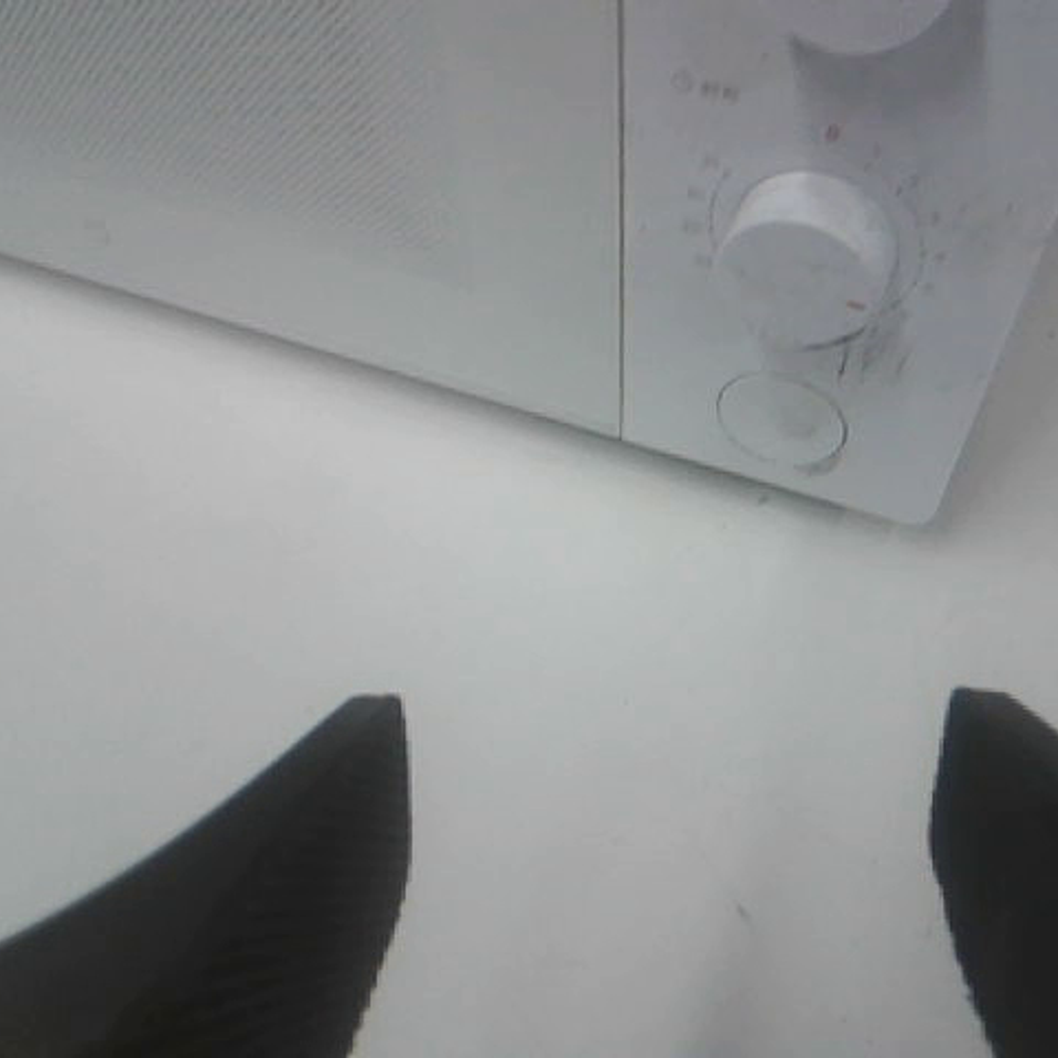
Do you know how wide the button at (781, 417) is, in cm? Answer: Around 3.5 centimeters
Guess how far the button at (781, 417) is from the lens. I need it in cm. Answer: Around 29.6 centimeters
